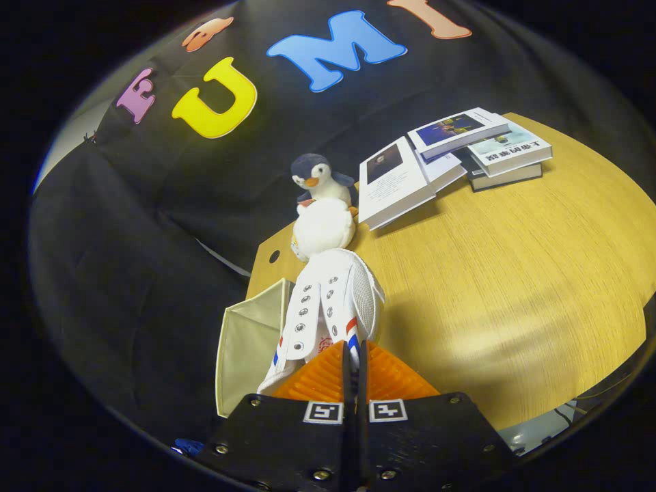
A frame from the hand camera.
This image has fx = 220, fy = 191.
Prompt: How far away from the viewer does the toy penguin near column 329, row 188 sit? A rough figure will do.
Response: 22 in

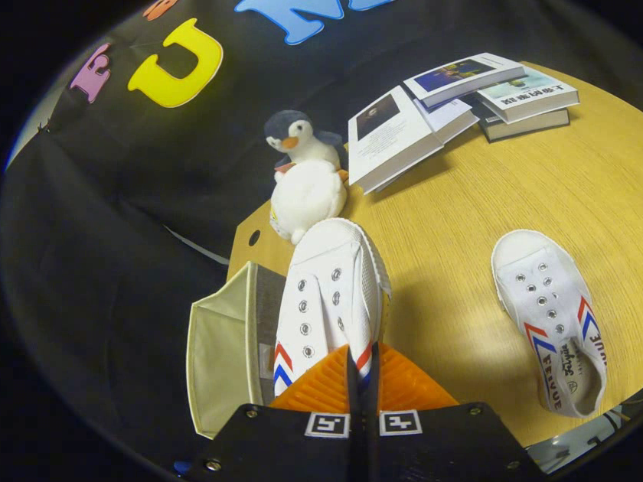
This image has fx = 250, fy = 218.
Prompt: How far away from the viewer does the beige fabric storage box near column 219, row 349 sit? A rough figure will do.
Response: 13 in

